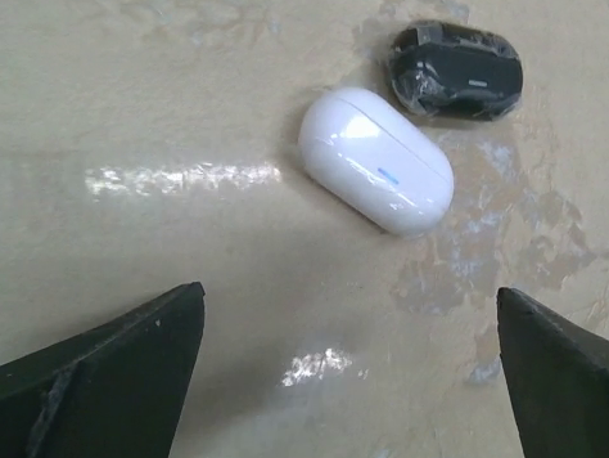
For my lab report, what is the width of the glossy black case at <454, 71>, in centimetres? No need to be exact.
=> 4 cm
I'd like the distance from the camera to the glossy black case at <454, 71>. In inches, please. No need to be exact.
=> 8 in
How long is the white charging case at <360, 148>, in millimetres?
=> 64 mm
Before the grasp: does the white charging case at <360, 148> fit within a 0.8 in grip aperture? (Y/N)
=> N
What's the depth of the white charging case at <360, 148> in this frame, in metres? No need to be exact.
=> 0.17 m
